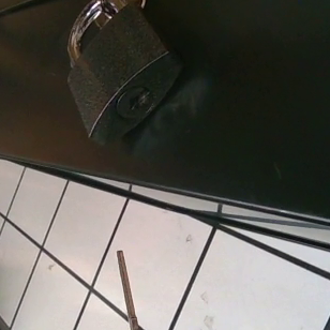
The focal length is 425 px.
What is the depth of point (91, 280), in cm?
39.2
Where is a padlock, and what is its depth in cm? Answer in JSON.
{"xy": [119, 77], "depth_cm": 11.2}
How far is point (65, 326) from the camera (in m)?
0.40
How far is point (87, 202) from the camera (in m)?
0.42
